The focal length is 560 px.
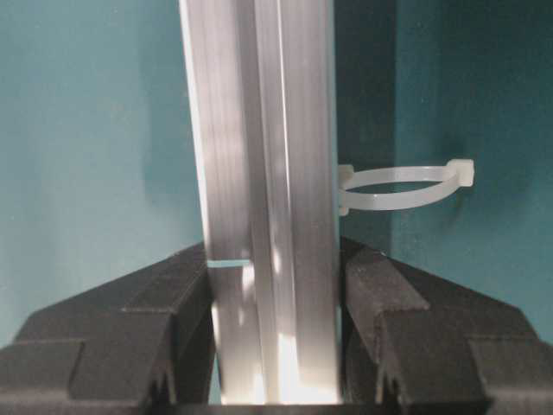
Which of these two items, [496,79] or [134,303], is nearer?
[134,303]

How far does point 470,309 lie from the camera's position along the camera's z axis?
0.295ft

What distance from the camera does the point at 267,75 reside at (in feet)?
0.386

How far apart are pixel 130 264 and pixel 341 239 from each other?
0.086m

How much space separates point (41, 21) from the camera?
0.547ft

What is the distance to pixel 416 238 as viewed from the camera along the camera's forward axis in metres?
0.188

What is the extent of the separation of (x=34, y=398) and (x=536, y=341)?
7.1 centimetres

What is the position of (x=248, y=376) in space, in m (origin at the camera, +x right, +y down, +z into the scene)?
(-0.006, 0.038, 0.134)

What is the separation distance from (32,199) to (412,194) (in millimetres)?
123

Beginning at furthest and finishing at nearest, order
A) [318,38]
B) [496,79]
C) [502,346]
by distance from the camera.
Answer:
[496,79] → [318,38] → [502,346]

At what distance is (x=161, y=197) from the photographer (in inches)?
7.29

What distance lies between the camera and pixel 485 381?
0.252 ft

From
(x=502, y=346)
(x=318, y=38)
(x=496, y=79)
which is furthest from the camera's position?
(x=496, y=79)

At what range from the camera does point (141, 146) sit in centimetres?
18.0

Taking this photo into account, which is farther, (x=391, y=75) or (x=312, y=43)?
(x=391, y=75)

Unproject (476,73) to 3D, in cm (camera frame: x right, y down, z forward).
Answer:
(6.1, -4.3, 16.9)

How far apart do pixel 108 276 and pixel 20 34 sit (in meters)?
0.082

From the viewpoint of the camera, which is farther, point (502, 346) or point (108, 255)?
point (108, 255)

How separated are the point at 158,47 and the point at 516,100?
4.33 inches

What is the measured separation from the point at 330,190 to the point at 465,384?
0.056m

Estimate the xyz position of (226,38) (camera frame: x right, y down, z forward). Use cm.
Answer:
(-0.9, -3.6, 11.5)

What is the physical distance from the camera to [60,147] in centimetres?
18.1

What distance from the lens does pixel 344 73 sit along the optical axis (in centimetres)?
17.0
